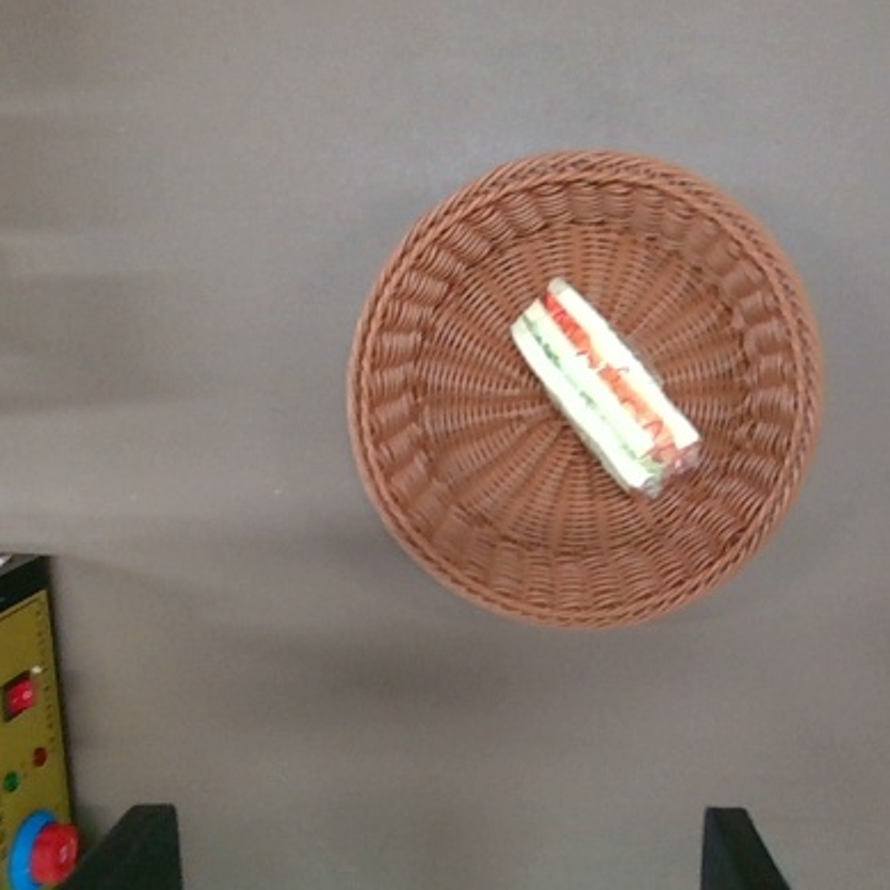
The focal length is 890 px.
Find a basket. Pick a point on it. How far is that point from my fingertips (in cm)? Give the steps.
Where the fingertips would meet: at (448, 820), depth ≈ 16.3 cm
Basket: at (486, 483), depth ≈ 61.0 cm
Forward = object depth - fingertip depth = 61.0 - 16.3 = 44.7 cm
Right of the fingertips ≈ -0.7 cm
Down from the fingertips ≈ -8.8 cm
Total distance = sqrt(forward^2 + right^2 + down^2) = sqrt(44.7^2 + (-0.7)^2 + (-8.8)^2) = 45.6 cm
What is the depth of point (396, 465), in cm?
58.2
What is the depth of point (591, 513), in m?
0.612
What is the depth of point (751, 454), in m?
0.582
